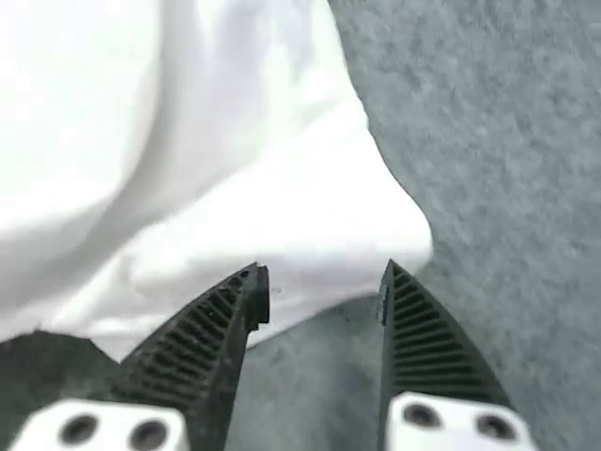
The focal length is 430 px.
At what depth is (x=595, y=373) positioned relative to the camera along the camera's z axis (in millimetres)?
163

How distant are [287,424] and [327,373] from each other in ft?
0.076

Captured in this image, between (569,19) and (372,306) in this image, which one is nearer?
(372,306)

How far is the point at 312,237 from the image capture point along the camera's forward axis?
16.1cm

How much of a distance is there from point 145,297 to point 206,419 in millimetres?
88

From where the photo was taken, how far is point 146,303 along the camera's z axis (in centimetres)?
16.1

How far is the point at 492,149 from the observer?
0.182m

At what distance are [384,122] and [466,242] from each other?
61 mm

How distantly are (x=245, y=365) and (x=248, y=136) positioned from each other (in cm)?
9.1

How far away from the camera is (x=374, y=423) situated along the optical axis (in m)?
0.159

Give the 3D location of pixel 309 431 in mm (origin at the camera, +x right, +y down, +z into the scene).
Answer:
(5, 78, 158)

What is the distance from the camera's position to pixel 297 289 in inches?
6.35

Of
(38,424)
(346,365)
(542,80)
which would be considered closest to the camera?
(38,424)

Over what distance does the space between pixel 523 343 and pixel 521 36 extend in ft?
0.442

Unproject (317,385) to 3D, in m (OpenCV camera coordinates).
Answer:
(0.008, 0.062, 0.161)

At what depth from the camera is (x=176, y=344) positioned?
0.097 m

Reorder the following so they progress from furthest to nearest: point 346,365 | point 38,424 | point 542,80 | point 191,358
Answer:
point 542,80
point 346,365
point 191,358
point 38,424

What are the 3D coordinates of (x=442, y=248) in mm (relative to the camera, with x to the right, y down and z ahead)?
(60, 12, 173)

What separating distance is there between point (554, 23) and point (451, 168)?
8.8 cm

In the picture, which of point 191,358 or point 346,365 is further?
point 346,365

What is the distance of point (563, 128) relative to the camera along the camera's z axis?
7.26 inches

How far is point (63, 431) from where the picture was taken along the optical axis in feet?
0.236
